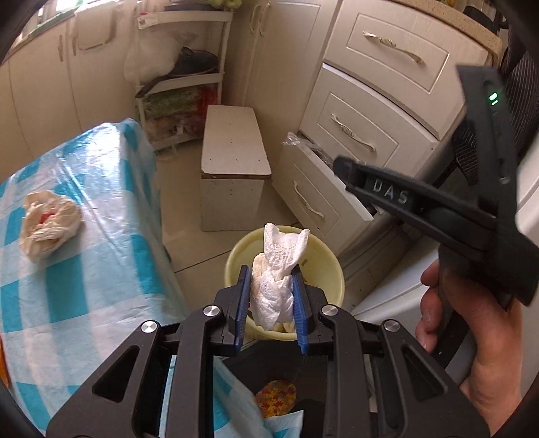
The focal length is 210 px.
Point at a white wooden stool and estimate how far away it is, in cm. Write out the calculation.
Position in the image: (234, 166)
Edge pixels: (201, 168), (270, 168)
Span in pixels = 270 - 201 = 69 px
Actual span ≈ 16.6 cm
Distance = focal length * actual span / span in pixels = 210 * 16.6 / 69 = 50.5 cm
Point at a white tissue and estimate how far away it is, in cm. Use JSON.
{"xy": [272, 300], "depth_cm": 10.2}
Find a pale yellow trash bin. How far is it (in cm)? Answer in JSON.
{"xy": [320, 268], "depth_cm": 42.4}
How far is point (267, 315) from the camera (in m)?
0.102
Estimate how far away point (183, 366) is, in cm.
4.6
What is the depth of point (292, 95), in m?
0.526
